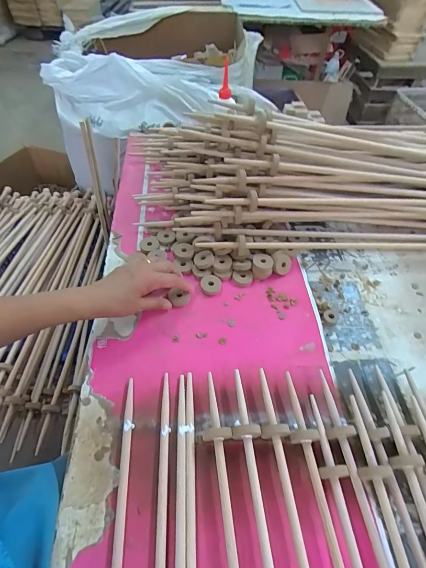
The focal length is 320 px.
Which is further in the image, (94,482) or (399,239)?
(399,239)

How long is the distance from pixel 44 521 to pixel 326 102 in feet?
6.622

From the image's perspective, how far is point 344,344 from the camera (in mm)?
486

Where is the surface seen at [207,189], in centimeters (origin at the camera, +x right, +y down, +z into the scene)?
(-1.1, -17.2, 57.4)

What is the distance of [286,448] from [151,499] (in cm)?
17.0

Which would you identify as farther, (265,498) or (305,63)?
(305,63)

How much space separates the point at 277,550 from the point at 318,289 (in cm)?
36.3

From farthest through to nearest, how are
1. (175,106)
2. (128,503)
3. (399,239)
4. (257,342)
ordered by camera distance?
(175,106), (399,239), (257,342), (128,503)

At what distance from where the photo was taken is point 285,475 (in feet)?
1.203

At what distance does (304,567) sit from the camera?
32.4 centimetres

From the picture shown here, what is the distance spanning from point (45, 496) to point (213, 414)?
20.0cm

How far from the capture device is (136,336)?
474 millimetres

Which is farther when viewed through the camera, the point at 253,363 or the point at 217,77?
the point at 217,77

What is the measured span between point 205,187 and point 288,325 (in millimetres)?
285

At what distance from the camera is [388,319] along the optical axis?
0.517 m

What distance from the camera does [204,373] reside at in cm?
44.3

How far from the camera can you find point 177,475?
0.368m

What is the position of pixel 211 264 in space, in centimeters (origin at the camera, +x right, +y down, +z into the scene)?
(-0.3, -3.3, 53.9)

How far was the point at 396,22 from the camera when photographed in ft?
5.279

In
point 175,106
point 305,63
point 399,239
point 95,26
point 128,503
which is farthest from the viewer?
point 305,63

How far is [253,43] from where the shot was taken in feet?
3.047

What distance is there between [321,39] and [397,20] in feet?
1.175

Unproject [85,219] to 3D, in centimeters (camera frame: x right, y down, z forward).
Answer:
(-38.0, -19.4, 94.5)
